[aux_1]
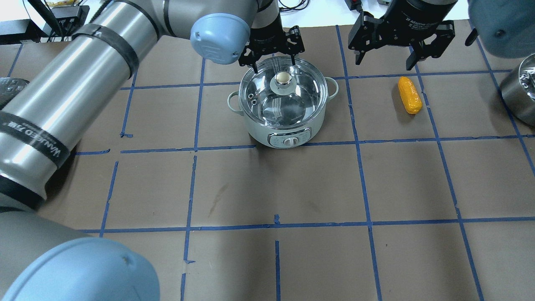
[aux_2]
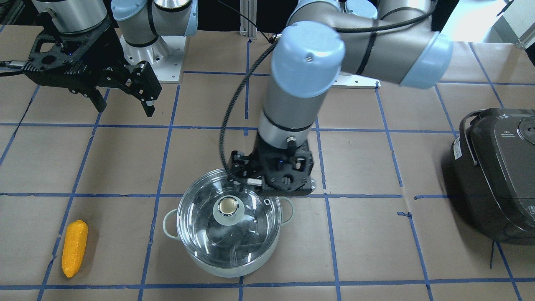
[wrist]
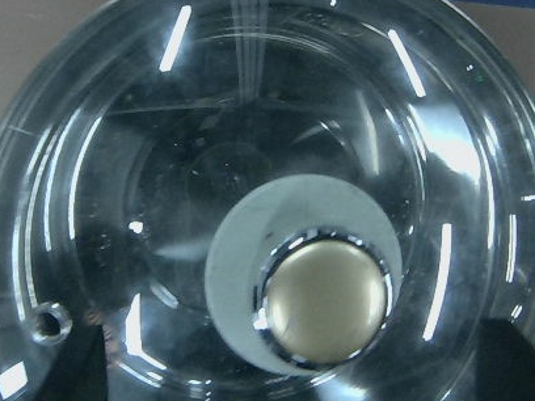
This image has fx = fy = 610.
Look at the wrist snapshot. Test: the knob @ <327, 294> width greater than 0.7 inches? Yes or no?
Yes.
